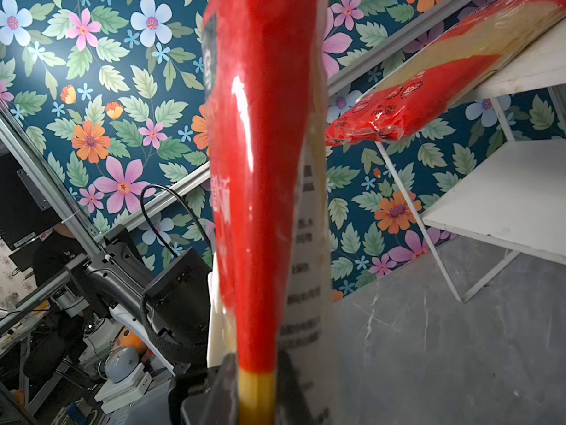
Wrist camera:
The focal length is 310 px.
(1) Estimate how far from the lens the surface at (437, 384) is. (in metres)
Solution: 0.465 m
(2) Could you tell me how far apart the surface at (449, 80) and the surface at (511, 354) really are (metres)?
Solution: 0.362 m
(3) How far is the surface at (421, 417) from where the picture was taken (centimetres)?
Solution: 44.2 cm
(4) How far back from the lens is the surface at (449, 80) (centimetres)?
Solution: 27.2 cm
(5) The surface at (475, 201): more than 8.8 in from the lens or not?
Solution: yep
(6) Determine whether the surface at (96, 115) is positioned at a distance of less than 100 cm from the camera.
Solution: yep
